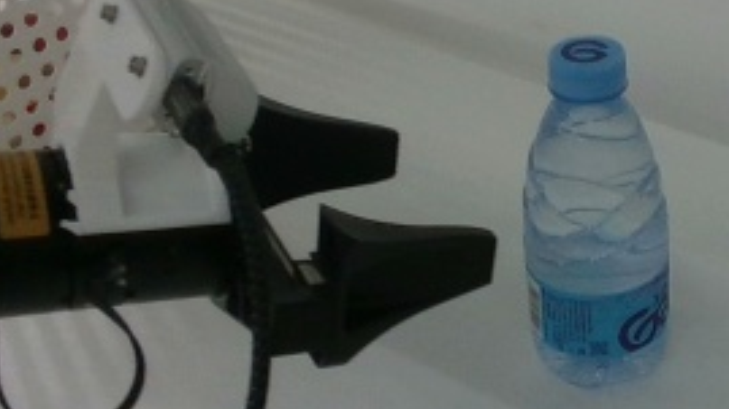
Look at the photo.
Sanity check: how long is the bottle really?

Around 0.162 metres.

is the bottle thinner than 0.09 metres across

Yes.

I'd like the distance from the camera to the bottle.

Around 0.525 metres.

